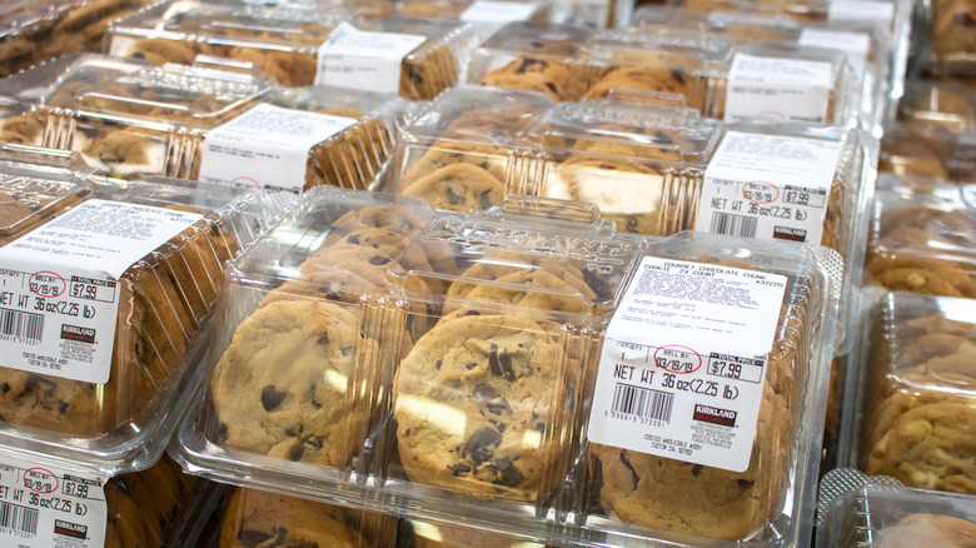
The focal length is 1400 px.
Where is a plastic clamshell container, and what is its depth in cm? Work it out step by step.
Location: (462, 363)
Opposite edges: (212, 363), (827, 363)
Size in the image = 827 - 212 = 615 px
True size ≈ 28.6 cm
Depth = focal length · true size / size in the image = 1400 · 28.6 / 615 = 65.1 cm
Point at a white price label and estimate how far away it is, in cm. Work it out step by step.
Location: (687, 362)
Opposite edges: (650, 452), (727, 267)
Size in the image = √((727 - 650)² + (452 - 267)²) = 200 px
True size ≈ 8.7 cm
Depth = focal length · true size / size in the image = 1400 · 8.7 / 200 = 60.9 cm
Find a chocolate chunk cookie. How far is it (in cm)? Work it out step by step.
Location: (481, 405)
Opposite edges: (461, 491), (502, 317)
Size in the image = √((502 - 461)² + (491 - 317)²) = 179 px
True size ≈ 8.0 cm
Depth = focal length · true size / size in the image = 1400 · 8.0 / 179 = 62.6 cm
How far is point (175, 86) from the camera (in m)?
0.892
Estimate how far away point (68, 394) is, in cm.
66.7
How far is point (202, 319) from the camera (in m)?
0.715
